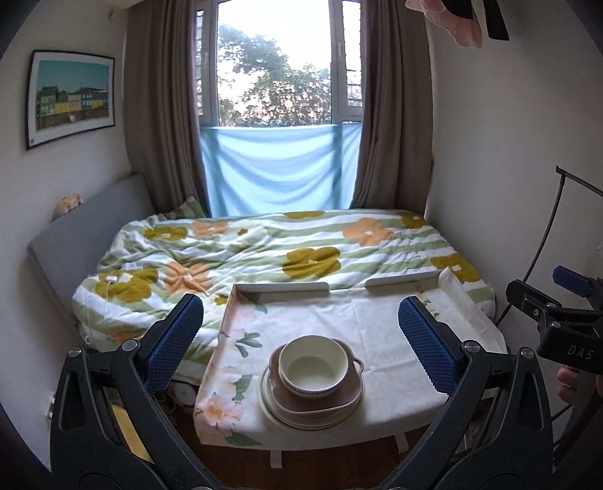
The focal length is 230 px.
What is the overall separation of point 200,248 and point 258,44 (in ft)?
4.544

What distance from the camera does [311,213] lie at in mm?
1383

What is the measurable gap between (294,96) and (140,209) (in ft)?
4.177

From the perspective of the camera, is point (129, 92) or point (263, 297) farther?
point (129, 92)

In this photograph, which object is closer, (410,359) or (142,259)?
(410,359)

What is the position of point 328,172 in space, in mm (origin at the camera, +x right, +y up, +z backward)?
(194, 421, -1600)

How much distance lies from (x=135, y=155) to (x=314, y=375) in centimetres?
165.4

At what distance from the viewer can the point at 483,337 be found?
0.370 m

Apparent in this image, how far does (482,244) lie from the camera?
35.03 inches

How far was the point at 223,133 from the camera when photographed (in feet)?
4.687

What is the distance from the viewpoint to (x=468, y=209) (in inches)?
39.45

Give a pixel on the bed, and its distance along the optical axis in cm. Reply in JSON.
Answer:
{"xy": [271, 256], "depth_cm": 103.7}

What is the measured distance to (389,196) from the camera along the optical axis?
1508 millimetres

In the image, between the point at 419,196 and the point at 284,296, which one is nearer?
the point at 284,296

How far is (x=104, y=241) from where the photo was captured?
84.5cm

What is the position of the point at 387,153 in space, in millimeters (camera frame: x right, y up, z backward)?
(562, 515, -1377)

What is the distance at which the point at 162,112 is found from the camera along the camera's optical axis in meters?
1.145

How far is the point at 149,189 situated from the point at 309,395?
5.389 feet
